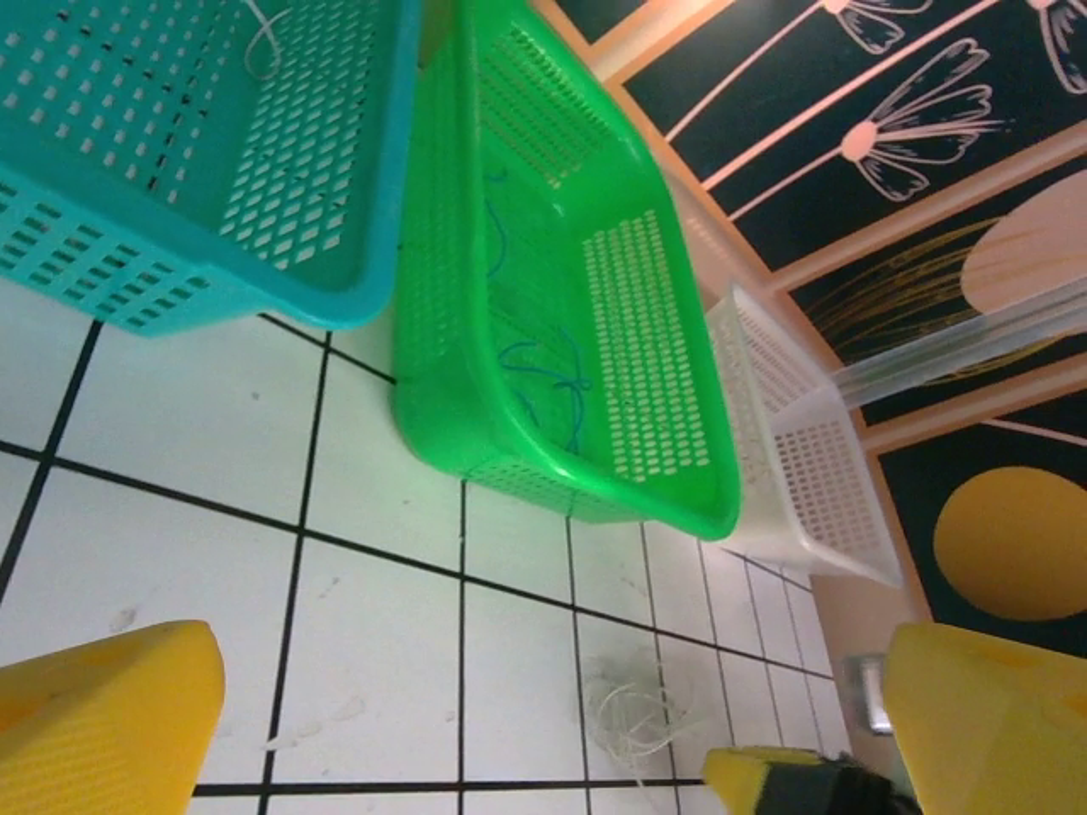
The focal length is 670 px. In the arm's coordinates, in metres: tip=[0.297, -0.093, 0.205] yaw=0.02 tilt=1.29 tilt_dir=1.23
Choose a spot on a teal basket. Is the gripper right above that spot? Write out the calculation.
Teal basket: at (182, 191)
Going straight down, the gripper lands at: (14, 787)
Gap right in the picture ≈ -0.038 m (measured in the arm's xy plane; from this camera angle, the point appears right of the landing spot)
Gap up in the picture ≈ 0.235 m
Picture right, in the arm's axes = (cos(yaw), sin(yaw)) = (cos(0.02), sin(0.02)) = (1.000, 0.020)
Picture up, in the arm's axes = (-sin(yaw), cos(yaw)) = (-0.020, 1.000)
Move = gap right × picture right + gap up × picture up = -0.038 × (1.000, 0.020) + 0.235 × (-0.020, 1.000) = (-0.043, 0.234) m
Goal = tip + move = (0.297, -0.093) + (-0.043, 0.234) = (0.254, 0.141) m
Distance to move = √((-0.043)² + 0.234²) = 0.238 m
Lined up (within 0.02 m)? 0.238 ≥ 0.02, so no
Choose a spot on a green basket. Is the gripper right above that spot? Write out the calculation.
Green basket: at (556, 374)
Going straight down, the gripper lands at: (14, 787)
Gap right in the picture ≈ 0.232 m
Gap up in the picture ≈ 0.302 m
Picture right, in the arm's axes = (cos(yaw), sin(yaw)) = (cos(0.02), sin(0.02)) = (1.000, 0.020)
Picture up, in the arm's axes = (-sin(yaw), cos(yaw)) = (-0.020, 1.000)
Move = gap right × picture right + gap up × picture up = 0.232 × (1.000, 0.020) + 0.302 × (-0.020, 1.000) = (0.226, 0.307) m
Goal = tip + move = (0.297, -0.093) + (0.226, 0.307) = (0.523, 0.214) m
Distance to move = √(0.226² + 0.307²) = 0.381 m
Lined up (within 0.02 m)? 0.381 ≥ 0.02, so no
